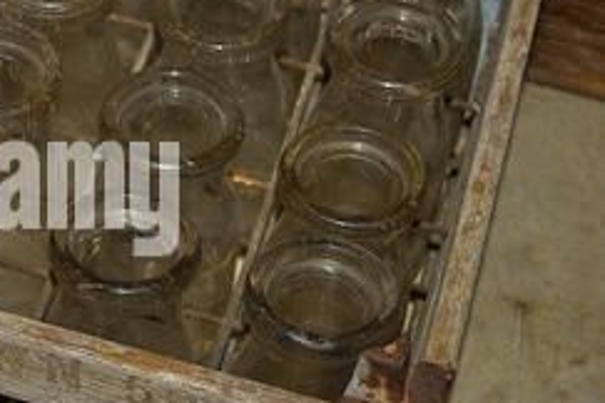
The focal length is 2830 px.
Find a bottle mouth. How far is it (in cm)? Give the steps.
Location: (324, 297)
Endpoints: (247, 282), (399, 309)
Size in the image = √((399 - 247)² + (309 - 282)²) = 154 px
Actual size ≈ 5.2 cm
Depth = focal length × actual size / size in the image = 2830 × 5.2 / 154 = 95.6 cm
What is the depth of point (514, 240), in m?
1.153
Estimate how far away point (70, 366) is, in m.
0.914
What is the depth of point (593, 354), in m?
1.115
